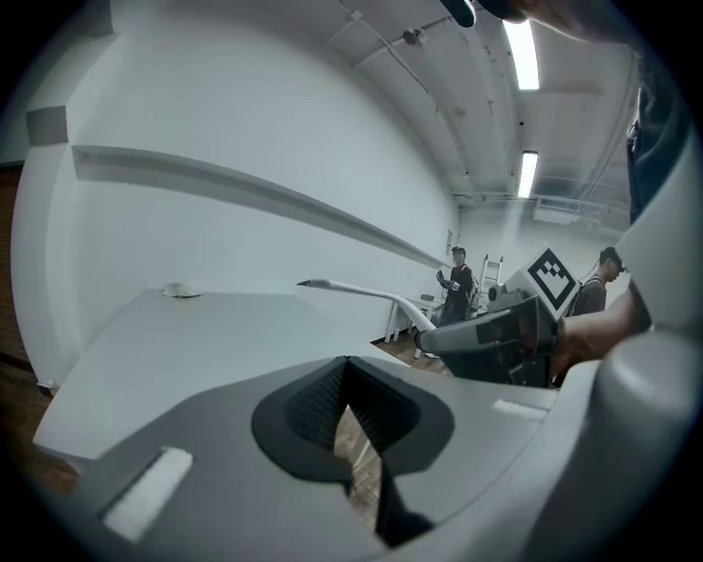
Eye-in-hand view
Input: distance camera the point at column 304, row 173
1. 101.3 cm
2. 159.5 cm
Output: 1
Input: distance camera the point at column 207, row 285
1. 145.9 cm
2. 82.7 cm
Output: 2
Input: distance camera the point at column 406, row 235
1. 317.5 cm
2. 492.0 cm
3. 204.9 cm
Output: 3
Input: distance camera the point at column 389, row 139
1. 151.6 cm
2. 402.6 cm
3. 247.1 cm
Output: 1
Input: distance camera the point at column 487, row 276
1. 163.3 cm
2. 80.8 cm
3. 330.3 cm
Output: 3
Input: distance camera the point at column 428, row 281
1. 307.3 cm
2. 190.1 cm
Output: 1
